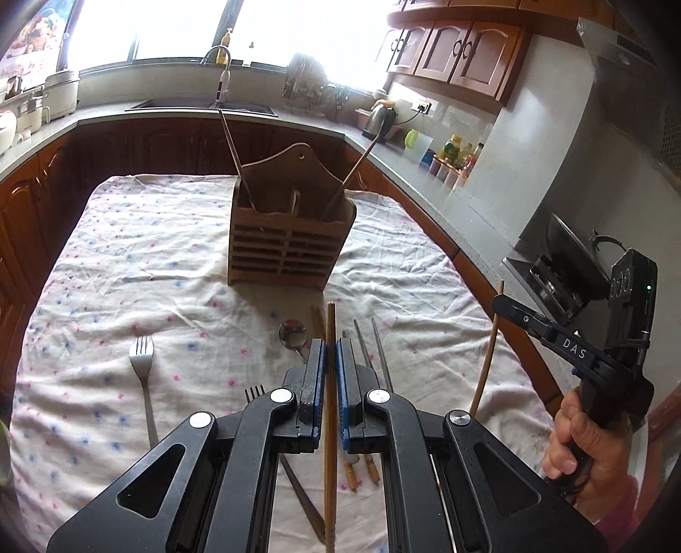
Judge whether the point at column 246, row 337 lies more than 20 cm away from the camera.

Yes.

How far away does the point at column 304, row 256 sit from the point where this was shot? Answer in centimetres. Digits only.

33.8

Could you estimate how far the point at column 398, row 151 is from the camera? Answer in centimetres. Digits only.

131.3

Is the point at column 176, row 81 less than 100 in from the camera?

Yes.

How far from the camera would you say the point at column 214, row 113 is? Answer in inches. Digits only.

36.1

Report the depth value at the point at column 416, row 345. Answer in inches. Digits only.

14.3

